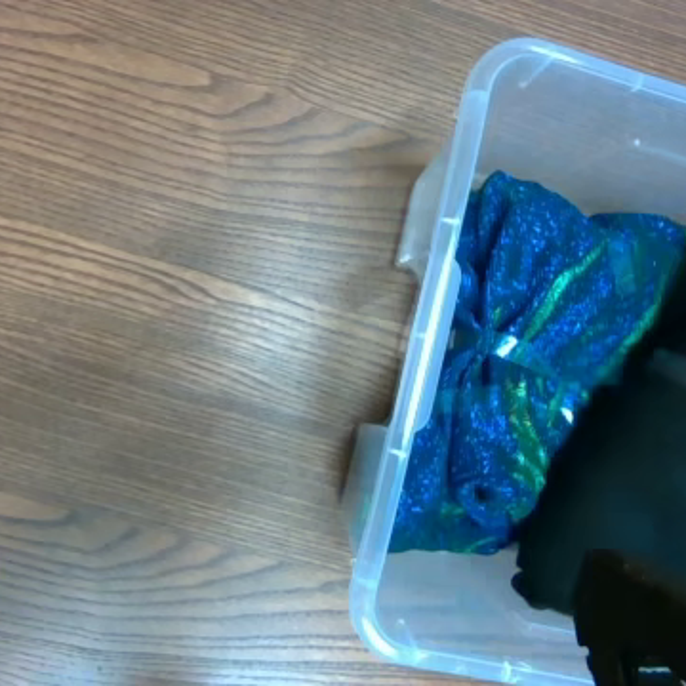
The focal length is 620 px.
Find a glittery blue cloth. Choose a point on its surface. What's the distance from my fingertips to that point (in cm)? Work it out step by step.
Where the fingertips would meet: pixel (284, 563), depth ≈ 9.5 cm
Glittery blue cloth: pixel (568, 275), depth ≈ 33.5 cm
Ahead = object depth - fingertip depth = 33.5 - 9.5 = 24.0 cm
Right of the fingertips ≈ 15.2 cm
Down from the fingertips ≈ -7.1 cm
Distance = √(ahead² + right² + down²) = √(24.0² + 15.2² + (-7.1)²) = 29.3 cm
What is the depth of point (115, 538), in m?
0.380
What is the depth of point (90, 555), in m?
0.378
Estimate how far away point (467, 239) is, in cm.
35.1
